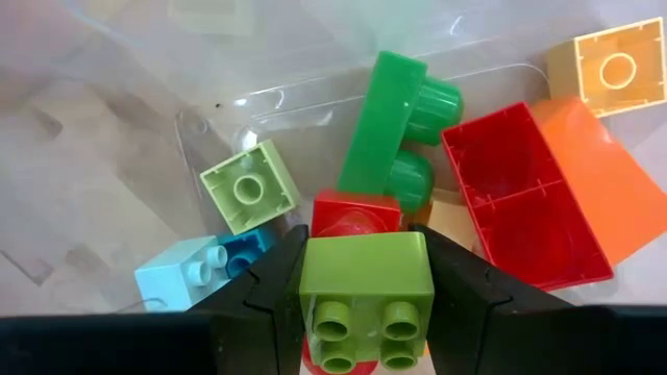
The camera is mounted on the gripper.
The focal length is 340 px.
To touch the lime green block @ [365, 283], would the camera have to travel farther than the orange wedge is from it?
no

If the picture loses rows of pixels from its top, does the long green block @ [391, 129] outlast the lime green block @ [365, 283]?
no

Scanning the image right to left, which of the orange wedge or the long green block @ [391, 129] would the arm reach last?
the long green block

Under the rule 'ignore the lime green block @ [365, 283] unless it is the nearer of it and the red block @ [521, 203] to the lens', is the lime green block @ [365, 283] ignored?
no

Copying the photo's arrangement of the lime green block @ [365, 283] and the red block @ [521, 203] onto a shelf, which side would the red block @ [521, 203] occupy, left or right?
right

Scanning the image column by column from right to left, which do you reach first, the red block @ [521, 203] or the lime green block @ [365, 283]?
the red block

